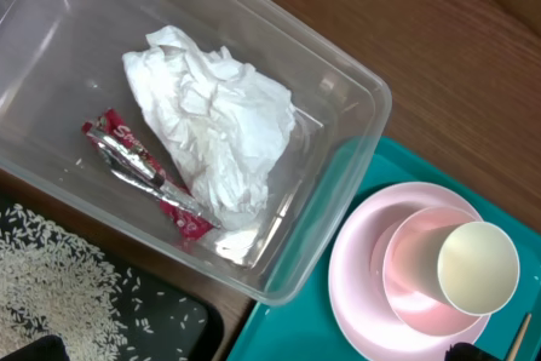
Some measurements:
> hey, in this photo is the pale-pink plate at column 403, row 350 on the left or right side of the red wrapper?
right
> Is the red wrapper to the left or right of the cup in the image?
left
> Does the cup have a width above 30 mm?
Yep.
